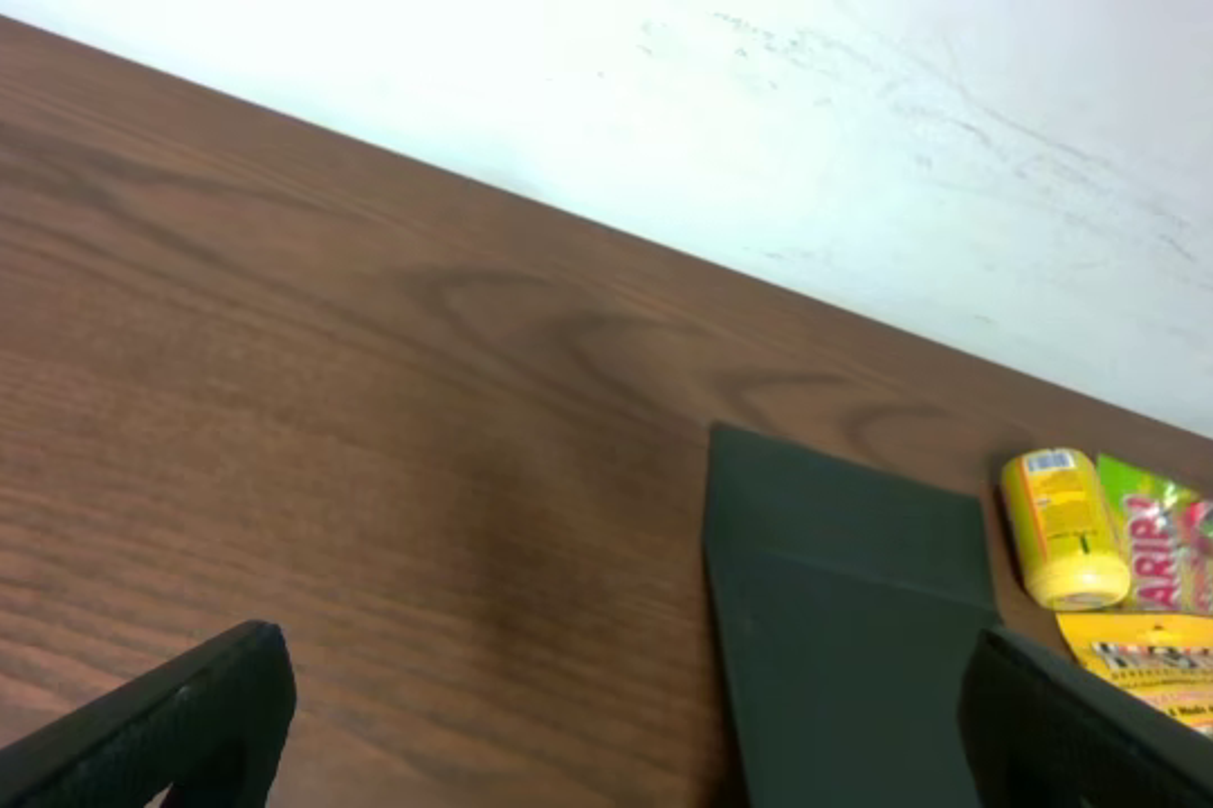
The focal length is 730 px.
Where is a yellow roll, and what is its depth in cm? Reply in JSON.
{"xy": [1068, 539], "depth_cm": 44.5}
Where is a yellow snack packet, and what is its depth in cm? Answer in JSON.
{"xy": [1162, 654], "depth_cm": 44.8}
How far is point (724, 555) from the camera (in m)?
0.410
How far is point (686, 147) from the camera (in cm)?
47.5
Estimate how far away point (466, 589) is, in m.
0.354
